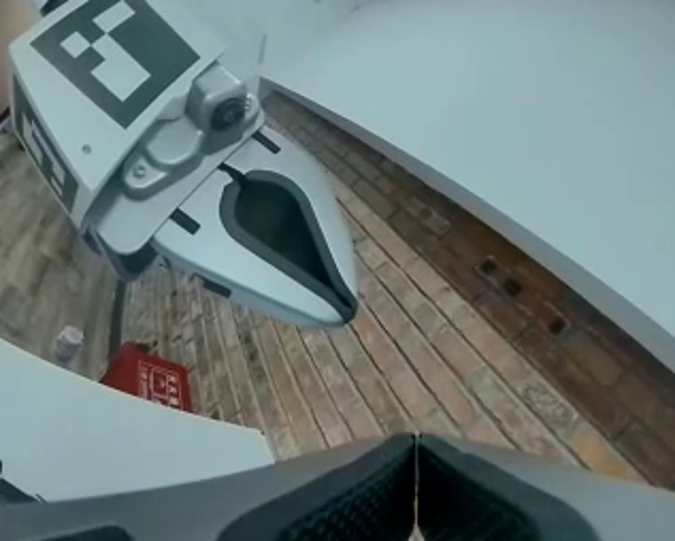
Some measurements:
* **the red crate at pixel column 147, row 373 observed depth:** 848 mm.
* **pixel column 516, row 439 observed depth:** 430 mm.
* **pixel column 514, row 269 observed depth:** 590 mm.
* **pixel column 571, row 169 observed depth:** 479 mm.
